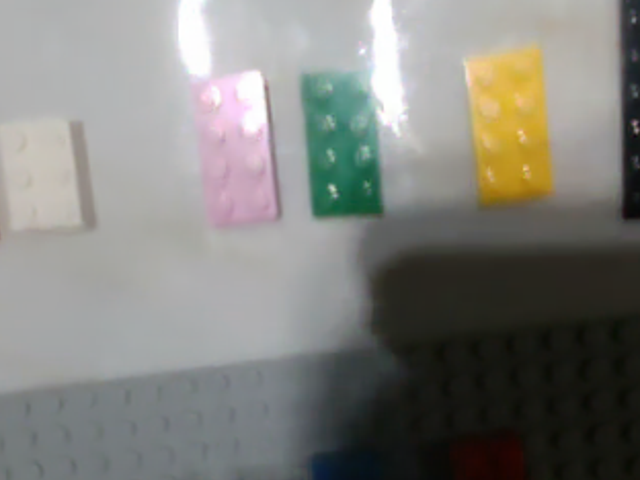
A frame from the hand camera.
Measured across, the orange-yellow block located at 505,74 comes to 1.6 cm.
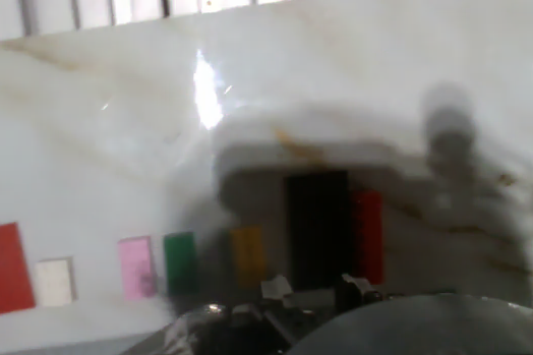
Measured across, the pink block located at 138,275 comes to 1.6 cm.
